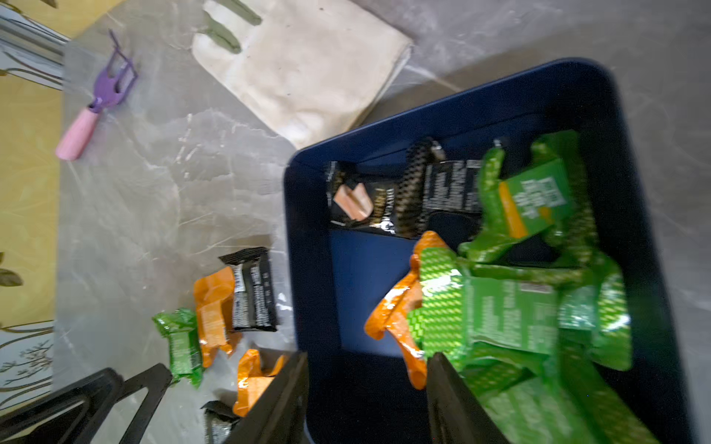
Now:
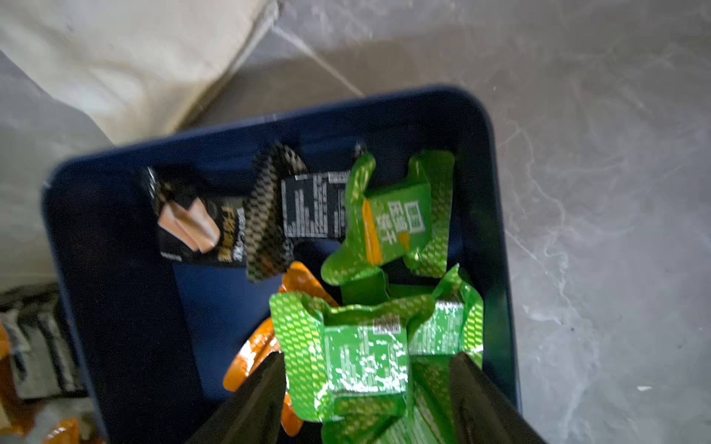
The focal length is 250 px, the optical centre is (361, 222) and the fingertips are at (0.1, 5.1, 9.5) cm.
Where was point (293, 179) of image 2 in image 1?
[438, 163]
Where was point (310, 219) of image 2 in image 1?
[447, 197]
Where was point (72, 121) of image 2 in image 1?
[280, 148]
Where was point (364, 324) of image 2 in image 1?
[510, 280]
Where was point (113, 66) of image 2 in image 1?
[307, 110]
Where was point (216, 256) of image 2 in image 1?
[368, 224]
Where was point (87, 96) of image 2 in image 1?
[292, 130]
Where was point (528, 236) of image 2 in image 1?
[676, 209]
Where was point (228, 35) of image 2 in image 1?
[376, 77]
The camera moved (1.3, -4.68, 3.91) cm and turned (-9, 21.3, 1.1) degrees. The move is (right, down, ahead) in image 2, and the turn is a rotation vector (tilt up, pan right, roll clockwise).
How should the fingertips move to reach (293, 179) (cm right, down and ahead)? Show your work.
Match in image 1: (438, 163)
Lens distortion: small
Without the rotation = (438, 163) rotated by (9, -21.3, -1.1) degrees = (342, 122)
Disparity in y = 122 - 179 = -57 px
Pixels from centre = 122 - 222 = -100 px
Depth = (focal length · move down - pixels from centre · move ahead) / disparity = (250 · (-4.68) - (-100) · 3.91) / (-57) = (-1170 - (-391)) / (-57) = -779 / (-57) = 13.7 cm
Right of the camera ≈ -3.7 cm
Down from the camera ≈ -2.2 cm
From the fingertips = (right, down, depth) - fingertips = (-3.7, -2.2, 13.7) - (0.1, 5.1, 9.5) = (-3.8, -7.3, 4.2) cm
If I closed now, would that point be between the fingertips? no
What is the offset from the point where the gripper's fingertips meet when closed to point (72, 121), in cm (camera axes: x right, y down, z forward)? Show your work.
Match in image 1: (280, 148)
Lens distortion: small
Without the rotation = (280, 148) rotated by (9, -21.3, -1.1) degrees = (142, 81)
Disparity in x = 142 - 72 = 70 px
Pixels from centre = 142 - 361 = -219 px
Depth = (focal length · move right - pixels from centre · move ahead) / disparity = (250 · 1.3 - (-219) · 3.91) / 70 = (325 - (-856.29)) / 70 = 1181.29 / 70 = 16.9 cm
Right of the camera ≈ -19.6 cm
Down from the camera ≈ -6.4 cm
From the fingertips = (right, down, depth) - fingertips = (-19.6, -6.4, 16.9) - (0.1, 5.1, 9.5) = (-19.7, -11.5, 7.4) cm
If I closed now, would that point be between the fingertips? no
